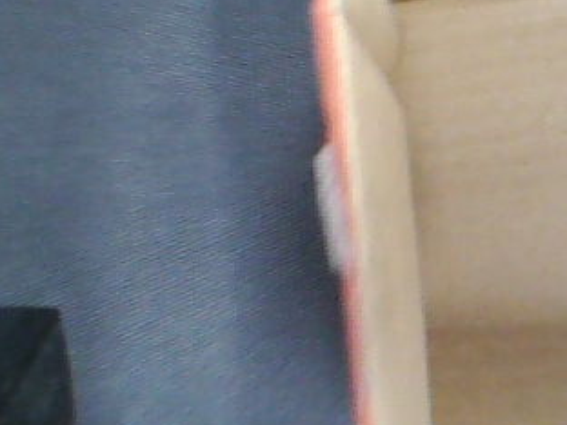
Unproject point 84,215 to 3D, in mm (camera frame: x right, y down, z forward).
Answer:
(-64, 0, 301)

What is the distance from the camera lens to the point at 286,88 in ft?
0.95

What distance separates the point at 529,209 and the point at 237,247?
9.4 cm

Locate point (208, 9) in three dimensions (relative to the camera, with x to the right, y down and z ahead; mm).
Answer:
(-25, -66, 293)

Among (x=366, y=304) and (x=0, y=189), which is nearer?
(x=366, y=304)

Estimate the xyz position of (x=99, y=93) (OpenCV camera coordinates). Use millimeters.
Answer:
(-60, -39, 299)

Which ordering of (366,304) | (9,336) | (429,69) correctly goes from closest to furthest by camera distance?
(9,336), (366,304), (429,69)

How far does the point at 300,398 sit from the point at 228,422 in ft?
0.08

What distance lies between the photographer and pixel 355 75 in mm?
161

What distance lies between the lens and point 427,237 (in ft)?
0.91

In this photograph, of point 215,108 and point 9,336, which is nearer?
point 9,336

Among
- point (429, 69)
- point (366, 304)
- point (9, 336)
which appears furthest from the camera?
point (429, 69)

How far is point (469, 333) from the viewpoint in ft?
0.91

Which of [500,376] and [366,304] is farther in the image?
[500,376]

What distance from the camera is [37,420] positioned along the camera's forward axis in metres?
0.10

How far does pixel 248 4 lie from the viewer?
29.1 cm

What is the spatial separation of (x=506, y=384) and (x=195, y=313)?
0.325ft

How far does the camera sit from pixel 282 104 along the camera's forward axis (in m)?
0.29

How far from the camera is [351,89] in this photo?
156mm

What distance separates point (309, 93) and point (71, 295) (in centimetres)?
10.0

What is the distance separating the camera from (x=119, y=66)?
298mm

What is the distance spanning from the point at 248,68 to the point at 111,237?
7.0 centimetres

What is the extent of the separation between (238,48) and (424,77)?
0.06m
